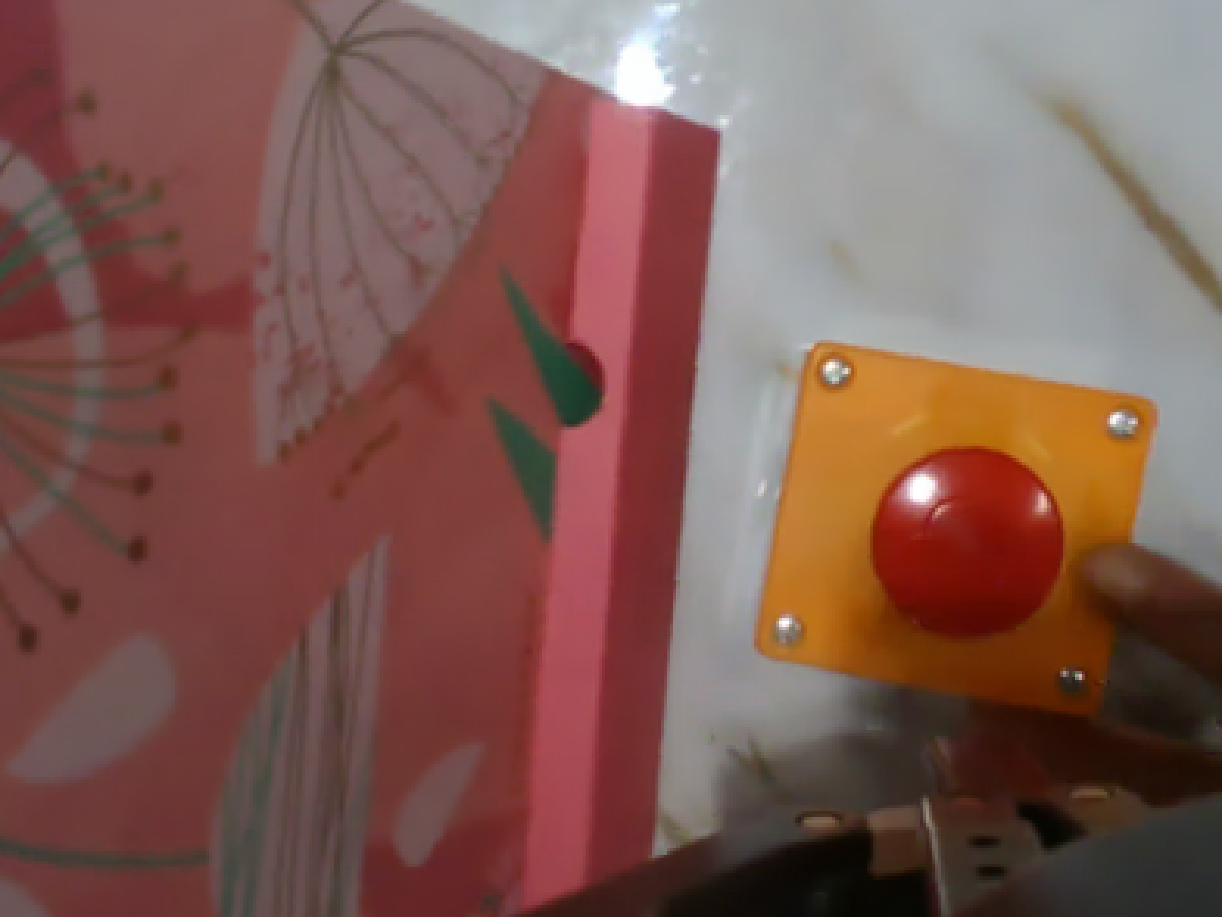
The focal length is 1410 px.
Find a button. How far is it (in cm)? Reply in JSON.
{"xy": [971, 534], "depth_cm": 35.7}
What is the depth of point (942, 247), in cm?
37.1
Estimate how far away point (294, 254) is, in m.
0.256
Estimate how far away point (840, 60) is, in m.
0.368
